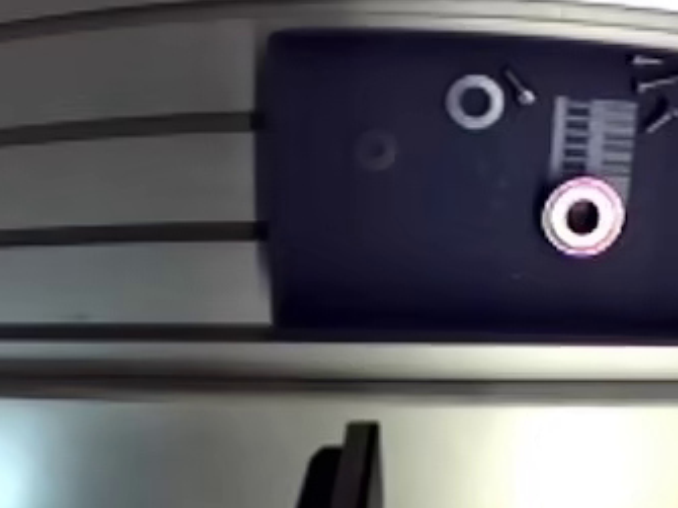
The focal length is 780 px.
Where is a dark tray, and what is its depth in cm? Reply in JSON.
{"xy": [409, 251], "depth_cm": 33.8}
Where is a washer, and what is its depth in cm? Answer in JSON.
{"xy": [470, 81], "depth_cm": 30.5}
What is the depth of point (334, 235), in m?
0.333
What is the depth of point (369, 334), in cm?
34.0
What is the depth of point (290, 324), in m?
0.328
